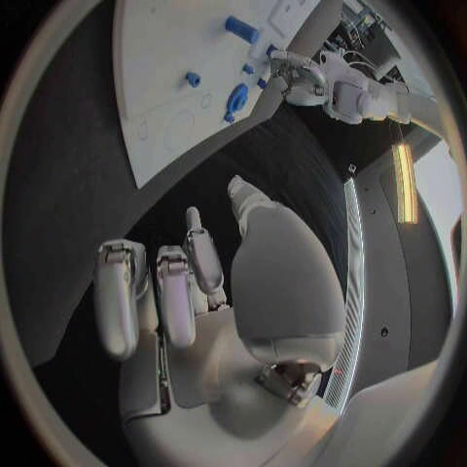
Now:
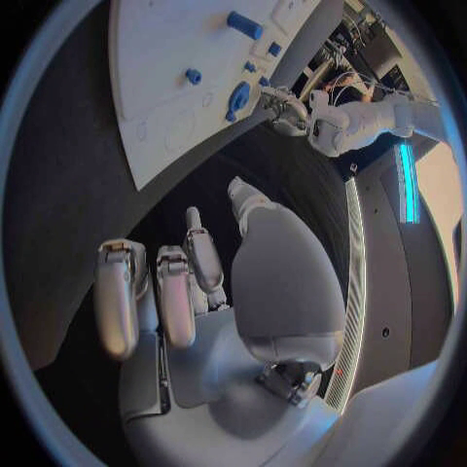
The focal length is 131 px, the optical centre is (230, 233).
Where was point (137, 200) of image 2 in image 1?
[137, 199]
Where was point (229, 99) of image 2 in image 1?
[227, 101]
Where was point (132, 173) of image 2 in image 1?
[133, 172]
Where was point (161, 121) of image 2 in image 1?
[161, 121]
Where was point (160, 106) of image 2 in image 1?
[160, 107]
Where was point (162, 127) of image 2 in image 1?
[163, 127]
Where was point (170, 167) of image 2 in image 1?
[170, 167]
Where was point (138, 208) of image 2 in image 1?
[138, 207]
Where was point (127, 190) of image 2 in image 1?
[128, 189]
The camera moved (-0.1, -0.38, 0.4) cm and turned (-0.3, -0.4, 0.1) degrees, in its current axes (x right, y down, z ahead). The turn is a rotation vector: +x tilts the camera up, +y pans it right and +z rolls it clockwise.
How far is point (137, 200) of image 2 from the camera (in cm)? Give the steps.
In image 1: (137, 199)
Lens distortion: too large to triangulate
Depth by eye ≈ 20.2 cm
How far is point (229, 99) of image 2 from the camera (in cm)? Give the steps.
In image 1: (227, 101)
Lens distortion: small
Without the rotation = (227, 101) rotated by (0.3, 0.4, -0.1) degrees = (228, 100)
Shift in x = 228 - 229 = -1 px, too small to triangulate
Depth by eye ≈ 21.6 cm
